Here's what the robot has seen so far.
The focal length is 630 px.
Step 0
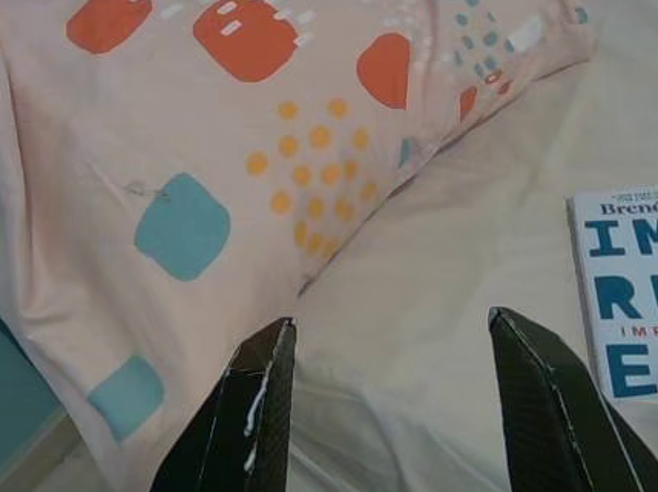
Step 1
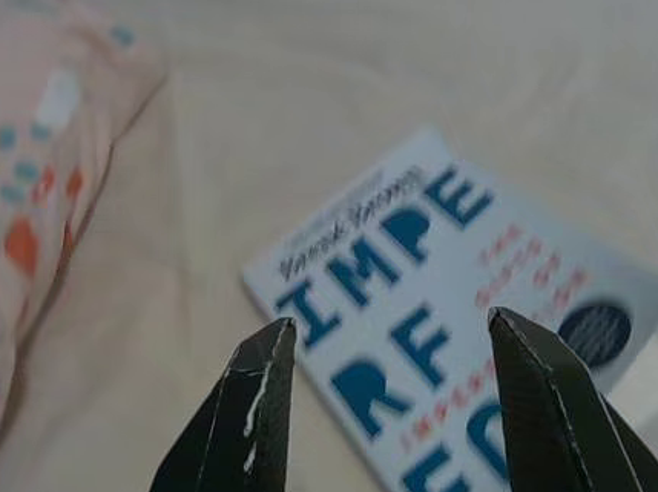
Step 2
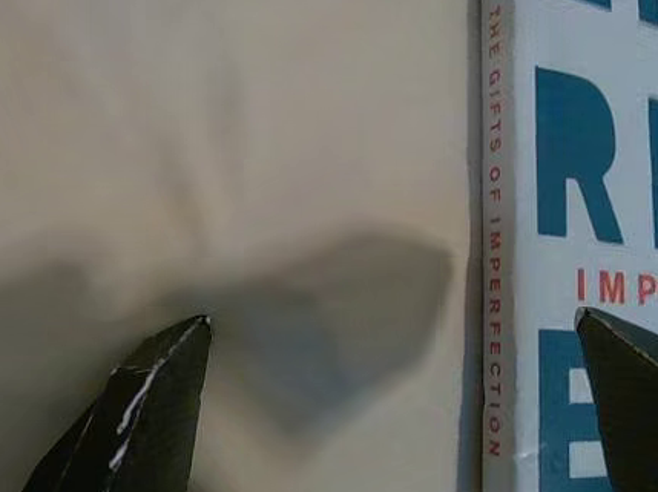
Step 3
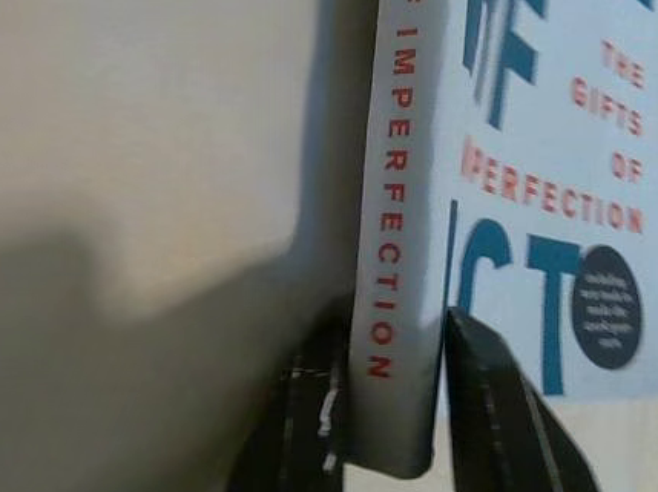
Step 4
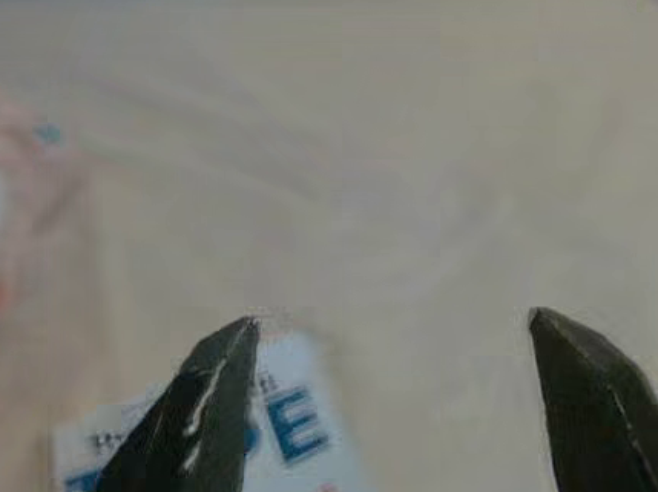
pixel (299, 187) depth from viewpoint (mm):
509
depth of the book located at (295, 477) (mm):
302
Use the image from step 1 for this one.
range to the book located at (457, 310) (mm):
293
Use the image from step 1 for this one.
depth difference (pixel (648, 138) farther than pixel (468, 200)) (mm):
59
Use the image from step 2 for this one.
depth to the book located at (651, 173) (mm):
137
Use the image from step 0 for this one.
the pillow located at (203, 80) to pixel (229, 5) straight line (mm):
68
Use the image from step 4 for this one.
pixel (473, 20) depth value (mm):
803
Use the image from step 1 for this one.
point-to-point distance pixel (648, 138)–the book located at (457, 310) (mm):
194
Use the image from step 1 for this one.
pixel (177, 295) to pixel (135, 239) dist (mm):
59
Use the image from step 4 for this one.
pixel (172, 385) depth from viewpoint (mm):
89
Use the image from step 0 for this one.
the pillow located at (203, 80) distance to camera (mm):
374
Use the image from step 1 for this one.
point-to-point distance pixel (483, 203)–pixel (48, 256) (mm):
233
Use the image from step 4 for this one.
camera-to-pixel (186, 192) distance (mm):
495
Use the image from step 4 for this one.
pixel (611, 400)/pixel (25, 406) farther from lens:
pixel (25, 406)
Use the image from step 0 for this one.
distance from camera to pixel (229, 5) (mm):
408
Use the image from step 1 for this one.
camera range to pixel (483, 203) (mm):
321
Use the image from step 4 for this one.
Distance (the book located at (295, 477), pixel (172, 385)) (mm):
231
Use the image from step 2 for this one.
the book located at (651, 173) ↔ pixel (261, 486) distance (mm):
105
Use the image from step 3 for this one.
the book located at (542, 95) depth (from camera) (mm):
141
